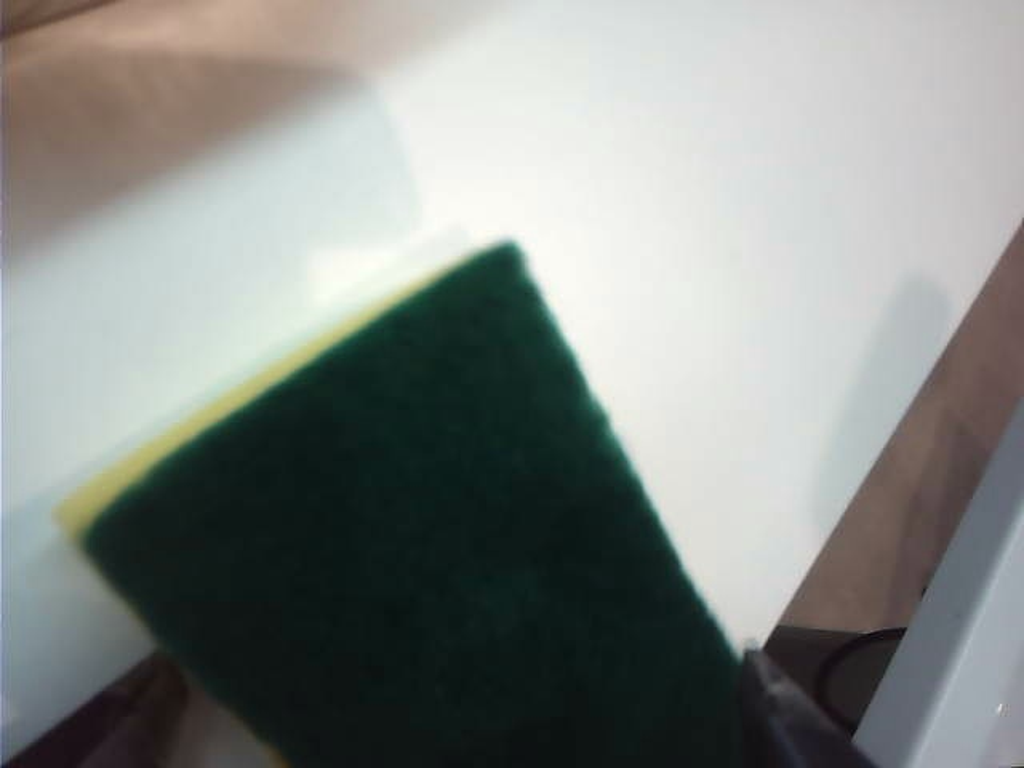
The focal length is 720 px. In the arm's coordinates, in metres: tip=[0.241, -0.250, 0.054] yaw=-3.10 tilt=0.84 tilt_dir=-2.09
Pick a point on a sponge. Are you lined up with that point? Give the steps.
Sponge: at (407, 559)
Where the gripper would land, going straight down: (384, 644)
Offset right in the picture ~ 0.003 m
Offset up in the picture ~ 0.014 m
Picture right, in the arm's axes = (cos(yaw), sin(yaw)) = (cos(-3.10), sin(-3.10)) = (-0.999, -0.042)
Picture up, in the arm's axes = (-sin(yaw), cos(yaw)) = (0.042, -0.999)
Move = offset right * picture right + offset up * picture up = 0.003 * (-0.999, -0.042) + 0.014 * (0.042, -0.999) = (-0.002, -0.014) m
Goal = tip + move = (0.241, -0.250) + (-0.002, -0.014) = (0.239, -0.264) m
Distance to move = sqrt((-0.002)**2 + (-0.014)**2) = 0.014 m
Lined up (within 0.02 m)? 0.014 < 0.02, so yes
